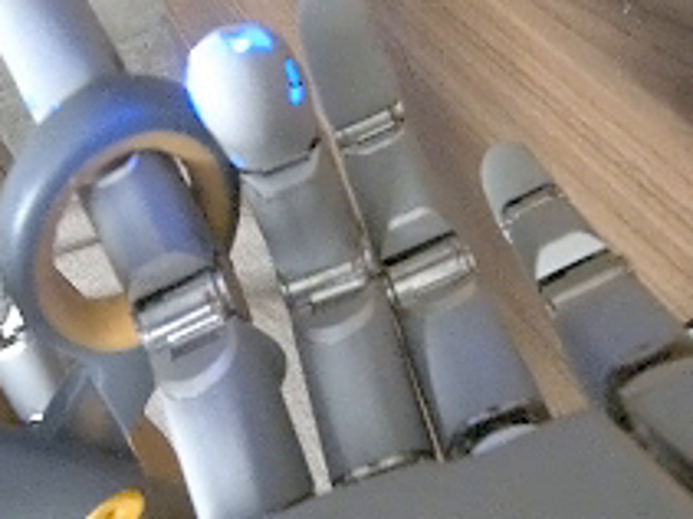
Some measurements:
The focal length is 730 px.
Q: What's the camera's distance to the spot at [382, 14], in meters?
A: 0.374
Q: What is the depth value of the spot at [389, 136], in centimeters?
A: 11.9
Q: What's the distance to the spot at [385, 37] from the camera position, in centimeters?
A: 38.1
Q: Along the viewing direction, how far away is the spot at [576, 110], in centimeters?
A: 26.6
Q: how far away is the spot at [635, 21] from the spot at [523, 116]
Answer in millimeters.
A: 74
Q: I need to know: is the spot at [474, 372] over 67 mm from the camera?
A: yes
